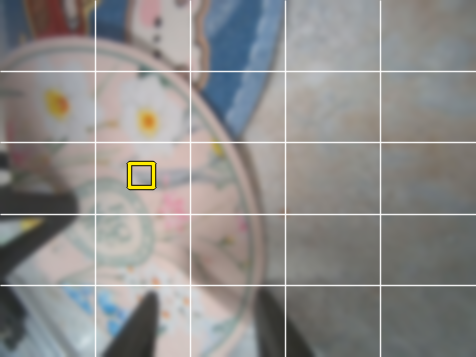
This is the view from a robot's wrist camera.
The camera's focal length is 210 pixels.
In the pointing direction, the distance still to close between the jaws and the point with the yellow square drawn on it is 3.1 centimetres.
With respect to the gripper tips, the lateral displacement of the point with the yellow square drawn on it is 3.3 centimetres to the left.
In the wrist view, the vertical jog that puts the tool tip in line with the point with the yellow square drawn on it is 4.1 centimetres up.
